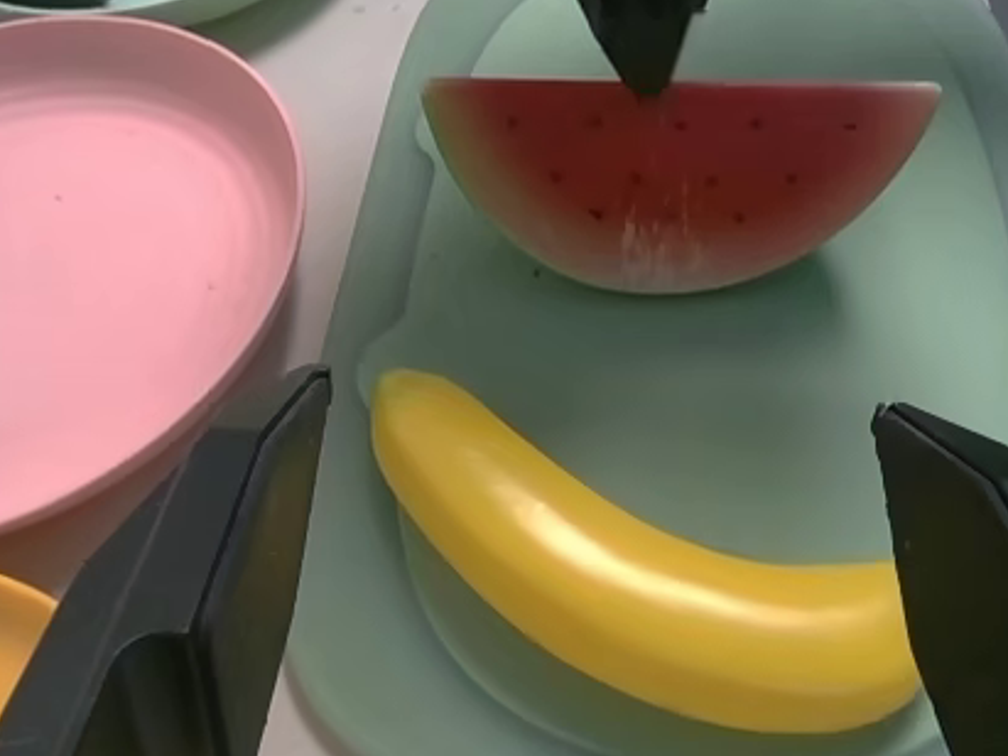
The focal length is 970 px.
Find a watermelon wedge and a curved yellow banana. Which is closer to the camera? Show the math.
Watermelon wedge: pixel (687, 190), depth ~ 26.0 cm
Curved yellow banana: pixel (695, 632), depth ~ 20.7 cm
Comparison: 20.7 < 26.0
Answer: curved yellow banana
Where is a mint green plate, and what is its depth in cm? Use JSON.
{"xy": [710, 411], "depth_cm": 27.0}
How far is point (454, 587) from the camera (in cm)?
24.4
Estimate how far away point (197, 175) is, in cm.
32.6
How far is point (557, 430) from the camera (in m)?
0.270
